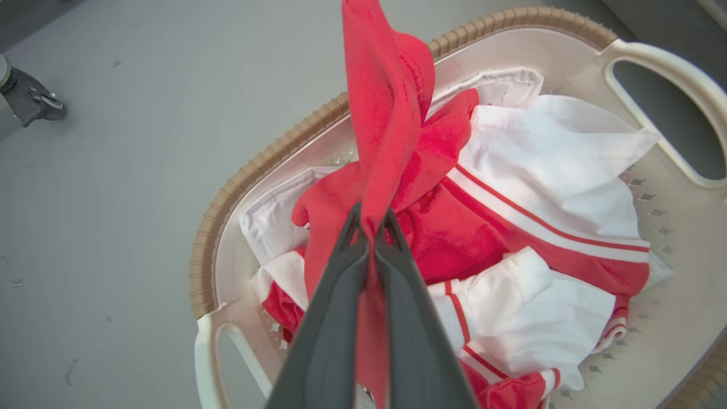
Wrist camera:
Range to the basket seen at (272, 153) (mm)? 170 millimetres
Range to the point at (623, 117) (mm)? 180 millimetres
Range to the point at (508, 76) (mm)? 212 millimetres
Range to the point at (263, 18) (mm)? 340 millimetres
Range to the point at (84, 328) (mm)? 300 millimetres
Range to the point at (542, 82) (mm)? 206 millimetres
